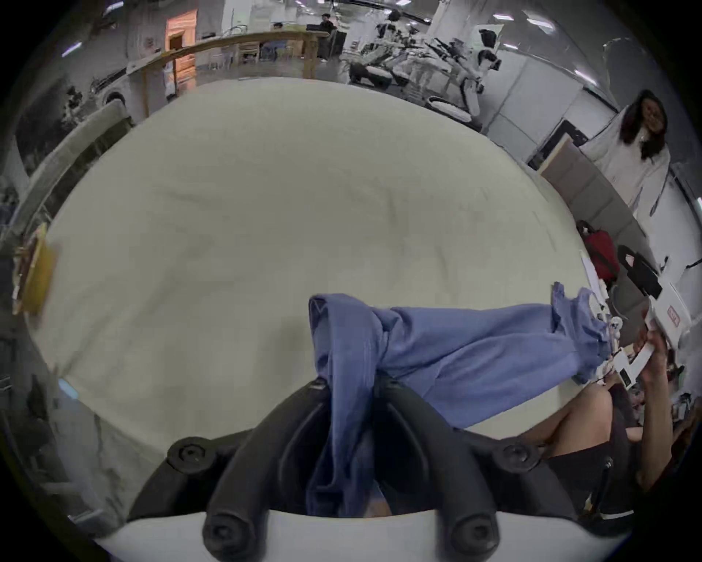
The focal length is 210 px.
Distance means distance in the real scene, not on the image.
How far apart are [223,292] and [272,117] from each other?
0.437 meters

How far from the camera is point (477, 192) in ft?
1.200

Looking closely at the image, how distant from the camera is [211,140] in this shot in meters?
0.282

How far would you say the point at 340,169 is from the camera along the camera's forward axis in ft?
0.936

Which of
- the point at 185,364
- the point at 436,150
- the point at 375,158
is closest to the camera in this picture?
the point at 185,364

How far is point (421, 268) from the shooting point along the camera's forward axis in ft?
0.737

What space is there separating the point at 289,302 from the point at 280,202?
12.9cm

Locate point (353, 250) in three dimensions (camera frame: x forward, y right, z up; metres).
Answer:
(0.216, 0.002, 0.033)

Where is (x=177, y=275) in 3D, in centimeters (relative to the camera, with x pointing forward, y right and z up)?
(15.8, -17.1, 0.6)

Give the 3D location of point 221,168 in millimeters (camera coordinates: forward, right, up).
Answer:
(243, -196, 171)

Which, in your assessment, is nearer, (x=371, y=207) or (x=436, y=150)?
(x=371, y=207)

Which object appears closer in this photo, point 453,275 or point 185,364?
point 185,364

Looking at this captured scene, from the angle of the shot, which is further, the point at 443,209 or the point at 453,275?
the point at 443,209

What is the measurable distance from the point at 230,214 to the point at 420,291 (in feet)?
0.750

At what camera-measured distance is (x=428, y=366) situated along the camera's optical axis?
0.468ft

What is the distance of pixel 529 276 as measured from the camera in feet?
0.927

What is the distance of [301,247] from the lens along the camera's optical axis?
20.5 centimetres

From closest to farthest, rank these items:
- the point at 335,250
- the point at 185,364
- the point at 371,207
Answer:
the point at 185,364, the point at 335,250, the point at 371,207

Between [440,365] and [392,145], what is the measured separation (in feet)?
1.383

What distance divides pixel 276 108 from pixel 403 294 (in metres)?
0.546

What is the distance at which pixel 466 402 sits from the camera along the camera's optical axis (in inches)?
5.48

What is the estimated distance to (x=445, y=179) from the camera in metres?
0.350

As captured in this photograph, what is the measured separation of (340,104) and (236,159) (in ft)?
1.363
